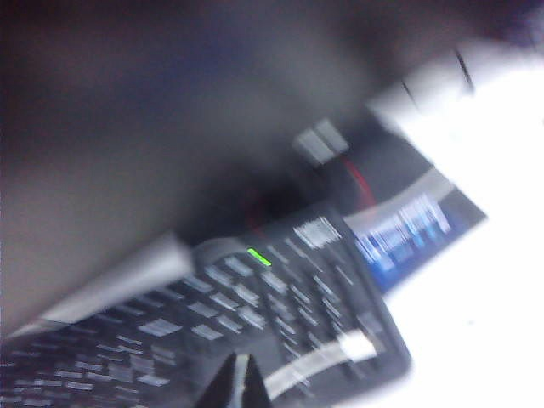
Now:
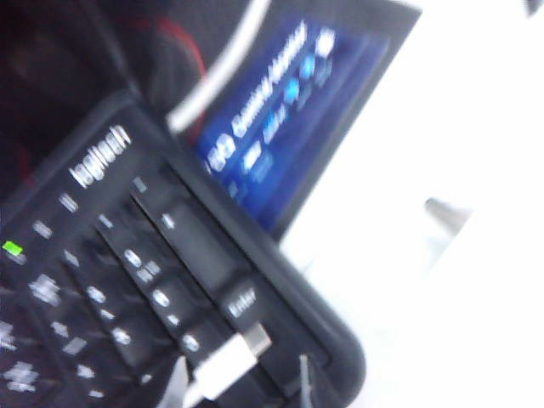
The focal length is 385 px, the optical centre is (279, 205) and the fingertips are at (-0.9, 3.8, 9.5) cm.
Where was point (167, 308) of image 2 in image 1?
[338, 318]
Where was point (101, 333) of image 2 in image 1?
[300, 316]
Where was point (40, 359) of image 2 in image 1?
[266, 316]
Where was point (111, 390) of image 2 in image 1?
[300, 343]
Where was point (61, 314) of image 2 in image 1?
[285, 301]
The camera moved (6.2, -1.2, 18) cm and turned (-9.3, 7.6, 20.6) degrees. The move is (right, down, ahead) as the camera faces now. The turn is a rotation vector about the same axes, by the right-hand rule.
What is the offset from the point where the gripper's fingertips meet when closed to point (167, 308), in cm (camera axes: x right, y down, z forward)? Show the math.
In image 1: (338, 318)
Lens distortion: small
Without the rotation = (338, 318) rotated by (9.3, -7.6, -20.6) degrees = (310, 235)
Disparity in x = 310 - 167 = 143 px
Pixels from centre = 310 - 279 = 31 px
Depth = (focal length · move right - pixels from centre · move ahead) / disparity = (385 · 6.2 - 31 · 18) / 143 = (2387 - 558) / 143 = 1829 / 143 = 12.8 cm
Right of the camera = (x - centre x) · depth / focal length = (167 - 279) · 12.8 / 385 = -3.7 cm
Down from the camera = (y - centre y) · depth / focal length = (308 - 205) · 12.8 / 385 = 3.4 cm
From the fingertips = (right, down, depth) - fingertips = (-3.7, 3.4, 12.8) - (-0.9, 3.8, 9.5) = (-2.8, -0.4, 3.3) cm
Between the fingers? no
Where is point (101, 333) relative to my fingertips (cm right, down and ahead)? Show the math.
In image 1: (300, 316)
Lens distortion: small
Without the rotation = (300, 316) rotated by (9.3, -7.6, -20.6) degrees = (276, 247)
Disparity in x = 276 - 101 = 175 px
Pixels from centre = 276 - 279 = -3 px
Depth = (focal length · move right - pixels from centre · move ahead) / disparity = (385 · 6.2 - (-3) · 18) / 175 = (2387 - (-54)) / 175 = 2441 / 175 = 13.9 cm
Right of the camera = (x - centre x) · depth / focal length = (101 - 279) · 13.9 / 385 = -6.4 cm
Down from the camera = (y - centre y) · depth / focal length = (333 - 205) · 13.9 / 385 = 4.6 cm
From the fingertips = (right, down, depth) - fingertips = (-6.4, 4.6, 13.9) - (-0.9, 3.8, 9.5) = (-5.5, 0.8, 4.4) cm
Between the fingers? no
